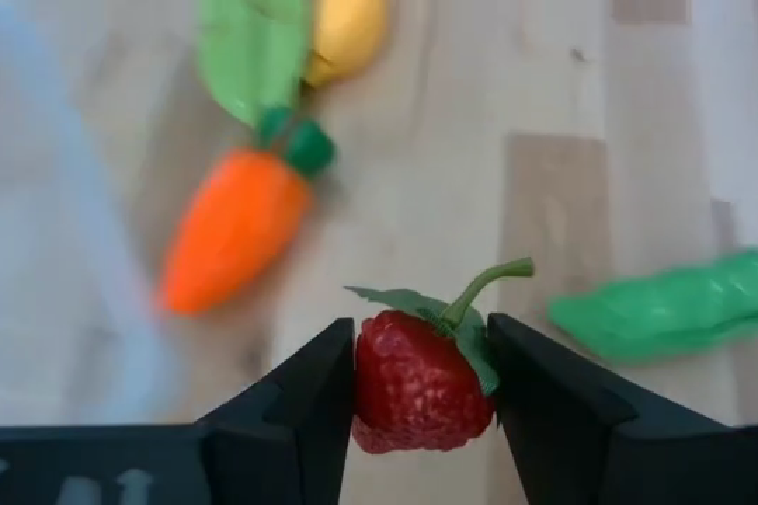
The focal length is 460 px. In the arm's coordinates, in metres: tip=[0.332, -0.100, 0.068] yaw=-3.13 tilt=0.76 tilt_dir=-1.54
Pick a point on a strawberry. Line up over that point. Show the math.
Strawberry: at (424, 373)
Where the gripper would land: (419, 336)
Offset right in the image ≈ 0.000 m
Offset up in the image ≈ -0.011 m
Image right, in the arm's axes = (cos(yaw), sin(yaw)) = (cos(-3.13), sin(-3.13)) = (-1.000, -0.012)
Image up, in the arm's axes = (-sin(yaw), cos(yaw)) = (0.012, -1.000)
Move = offset right × image right + offset up × image up = 0.000 × (-1.000, -0.012) + (-0.011) × (0.012, -1.000) = (0.000, 0.011) m
Goal = tip + move = (0.332, -0.100) + (0.000, 0.011) = (0.332, -0.089) m
Length of the move = √(0.000² + 0.011²) = 0.011 m
Lined up already (within 0.02 m)? 0.011 < 0.02, so yes
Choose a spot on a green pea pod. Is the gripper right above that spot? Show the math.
Green pea pod: at (664, 314)
Where the gripper would land: (419, 336)
Offset right in the image ≈ 0.088 m
Offset up in the image ≈ 0.018 m
Image right, in the arm's axes = (cos(yaw), sin(yaw)) = (cos(-3.13), sin(-3.13)) = (-1.000, -0.012)
Image up, in the arm's axes = (-sin(yaw), cos(yaw)) = (0.012, -1.000)
Move = offset right × image right + offset up × image up = 0.088 × (-1.000, -0.012) + 0.018 × (0.012, -1.000) = (-0.088, -0.019) m
Goal = tip + move = (0.332, -0.100) + (-0.088, -0.019) = (0.244, -0.119) m
Length of the move = √((-0.088)² + (-0.019)²) = 0.090 m
Lined up (within 0.02 m)? 0.090 ≥ 0.02, so no
